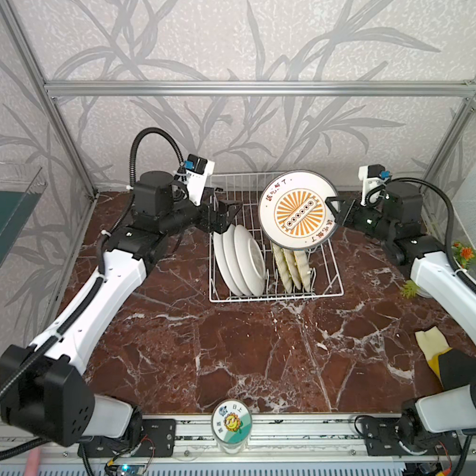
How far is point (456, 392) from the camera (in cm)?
55.0
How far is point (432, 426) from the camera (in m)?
0.623
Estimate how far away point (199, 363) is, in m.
0.858
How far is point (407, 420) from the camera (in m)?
0.663
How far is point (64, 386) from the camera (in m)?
0.397
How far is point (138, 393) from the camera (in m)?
0.817
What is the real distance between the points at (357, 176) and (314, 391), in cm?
50.8
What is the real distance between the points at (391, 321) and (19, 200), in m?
0.934
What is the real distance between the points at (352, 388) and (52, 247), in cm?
91.5
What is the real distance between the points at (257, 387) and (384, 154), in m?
0.842
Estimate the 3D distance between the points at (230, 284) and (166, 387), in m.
0.282
